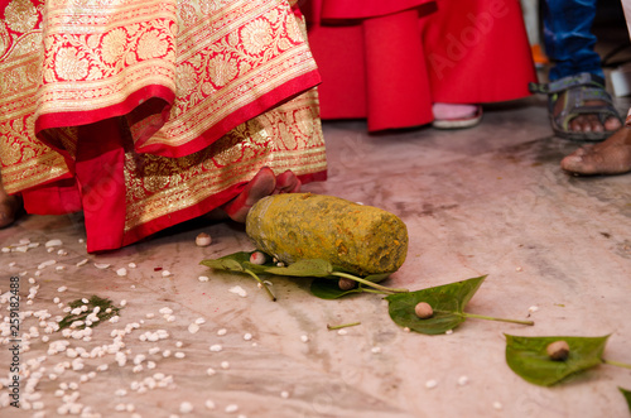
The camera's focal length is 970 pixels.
**How long is the turmeric covered stone at its longest point? Tell me briefly.**
Approximately 7.7 inches.

**Give your best guess for how wide the turmeric covered stone is. Tell me briefly.**
About 3.0 inches.

**What's the z-distance of the turmeric covered stone from the camera? Tell me briefly.**
Approximately 45.8 inches.

